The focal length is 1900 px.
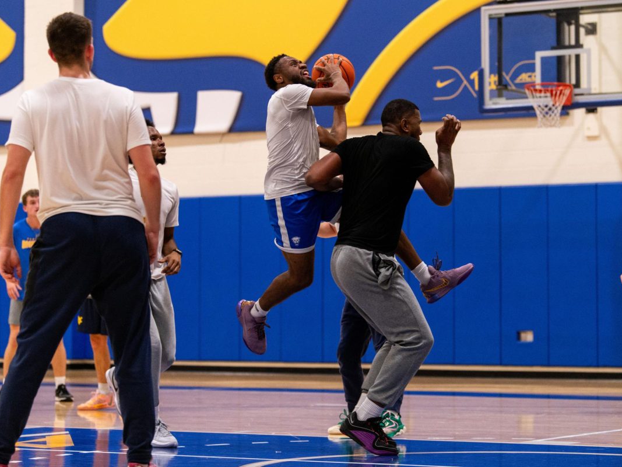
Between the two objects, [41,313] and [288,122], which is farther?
[288,122]

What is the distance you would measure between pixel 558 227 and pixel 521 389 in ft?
10.2

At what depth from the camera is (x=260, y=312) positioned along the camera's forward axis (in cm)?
1175

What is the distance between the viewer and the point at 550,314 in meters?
22.0

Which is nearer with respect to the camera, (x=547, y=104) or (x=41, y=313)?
(x=41, y=313)

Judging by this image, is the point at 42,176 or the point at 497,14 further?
the point at 497,14

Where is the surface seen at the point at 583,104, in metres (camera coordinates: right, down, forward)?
(2.82, -1.34, 19.65)

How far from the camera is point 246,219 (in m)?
24.1

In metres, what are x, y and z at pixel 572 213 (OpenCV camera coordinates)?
(3.00, -0.22, 21.76)

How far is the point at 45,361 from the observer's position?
23.8 feet

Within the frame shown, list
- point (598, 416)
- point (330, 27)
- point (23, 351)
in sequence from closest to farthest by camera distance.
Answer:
point (23, 351) → point (598, 416) → point (330, 27)

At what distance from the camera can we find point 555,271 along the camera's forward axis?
21.9m

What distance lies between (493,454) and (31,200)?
7.89 meters

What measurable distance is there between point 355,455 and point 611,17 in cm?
1240

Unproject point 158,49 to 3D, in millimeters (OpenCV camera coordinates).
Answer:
(-2034, -2449, 25273)

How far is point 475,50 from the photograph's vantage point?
73.9ft

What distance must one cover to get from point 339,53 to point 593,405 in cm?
863

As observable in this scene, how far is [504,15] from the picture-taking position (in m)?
20.4

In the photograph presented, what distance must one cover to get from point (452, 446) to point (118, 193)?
3.75m

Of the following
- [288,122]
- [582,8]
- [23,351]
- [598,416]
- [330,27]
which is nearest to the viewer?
[23,351]

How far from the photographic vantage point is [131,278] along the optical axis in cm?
735

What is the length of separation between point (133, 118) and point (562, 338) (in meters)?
15.0

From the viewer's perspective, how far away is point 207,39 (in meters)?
24.8
